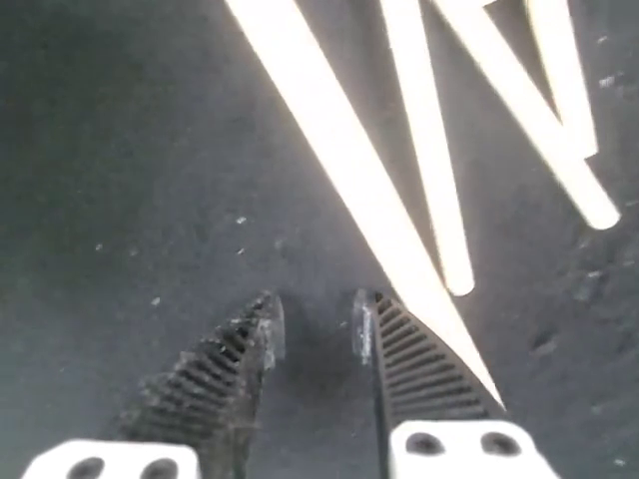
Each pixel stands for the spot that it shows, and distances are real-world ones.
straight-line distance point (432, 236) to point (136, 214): 8cm
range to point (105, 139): 10cm
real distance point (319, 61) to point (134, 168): 5cm
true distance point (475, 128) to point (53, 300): 12cm
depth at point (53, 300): 12cm
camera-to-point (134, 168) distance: 11cm
